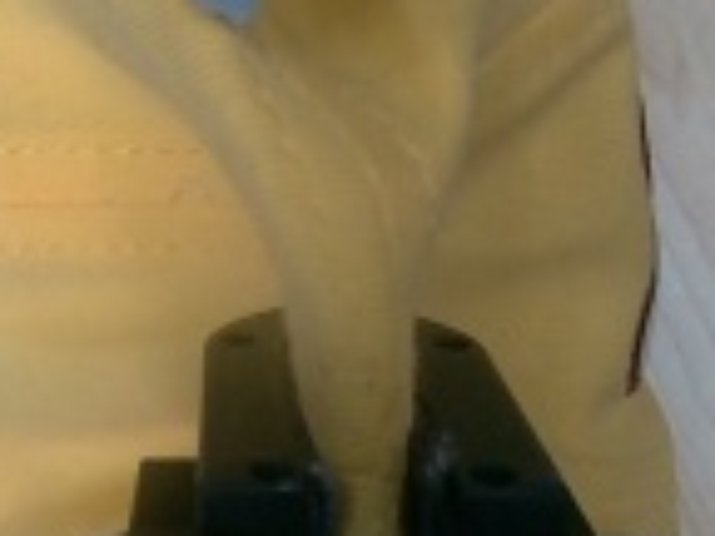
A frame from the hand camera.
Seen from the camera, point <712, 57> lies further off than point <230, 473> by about 6 inches.
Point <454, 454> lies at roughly 3 inches from the camera.
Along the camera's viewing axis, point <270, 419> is 3 inches out.
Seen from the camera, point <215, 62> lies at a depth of 4 inches.
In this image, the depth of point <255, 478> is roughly 3 inches.
